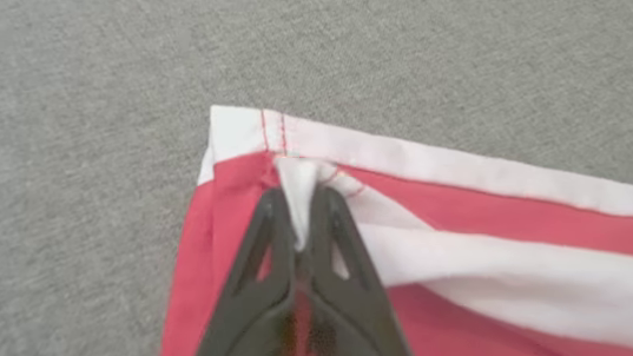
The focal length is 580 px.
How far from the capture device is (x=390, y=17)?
187mm

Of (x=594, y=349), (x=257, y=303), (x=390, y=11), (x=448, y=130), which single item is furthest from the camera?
(x=390, y=11)

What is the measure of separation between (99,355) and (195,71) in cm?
7.8

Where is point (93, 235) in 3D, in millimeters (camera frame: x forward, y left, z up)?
(126, 49, -13)

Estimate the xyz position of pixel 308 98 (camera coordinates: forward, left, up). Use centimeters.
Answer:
(16.0, 0.2, 2.2)

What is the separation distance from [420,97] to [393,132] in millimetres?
17

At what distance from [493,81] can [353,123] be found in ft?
0.170

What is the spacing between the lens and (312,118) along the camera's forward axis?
0.513ft

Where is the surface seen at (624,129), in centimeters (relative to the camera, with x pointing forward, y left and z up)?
(18.3, -9.7, 1.6)

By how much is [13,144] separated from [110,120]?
0.075 ft

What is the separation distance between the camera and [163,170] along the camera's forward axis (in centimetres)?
13.8

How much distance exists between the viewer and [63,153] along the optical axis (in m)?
0.135

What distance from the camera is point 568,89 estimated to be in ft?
0.613

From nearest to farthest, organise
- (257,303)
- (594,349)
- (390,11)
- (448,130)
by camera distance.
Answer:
(257,303) < (594,349) < (448,130) < (390,11)

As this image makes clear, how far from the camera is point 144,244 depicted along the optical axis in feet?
0.420

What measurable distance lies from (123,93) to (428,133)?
0.084 metres

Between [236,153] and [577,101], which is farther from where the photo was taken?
[577,101]

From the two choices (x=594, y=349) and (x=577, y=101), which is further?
(x=577, y=101)

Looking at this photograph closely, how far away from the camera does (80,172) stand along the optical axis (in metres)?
0.133

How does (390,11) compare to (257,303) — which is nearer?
(257,303)

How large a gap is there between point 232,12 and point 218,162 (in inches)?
2.28

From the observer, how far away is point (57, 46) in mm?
152

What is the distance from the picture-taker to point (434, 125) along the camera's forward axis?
16.5 cm
